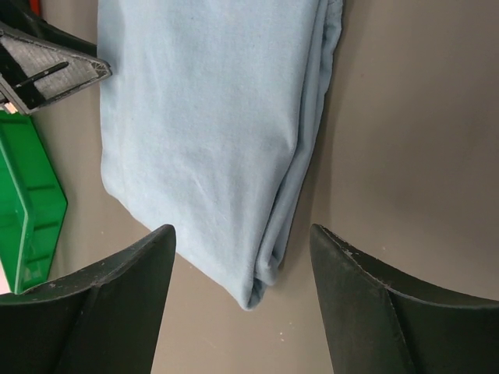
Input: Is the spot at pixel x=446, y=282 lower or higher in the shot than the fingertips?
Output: Lower.
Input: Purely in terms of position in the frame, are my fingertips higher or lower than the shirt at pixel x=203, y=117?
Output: Lower.
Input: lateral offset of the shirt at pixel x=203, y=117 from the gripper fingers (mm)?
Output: Left: 27 mm.
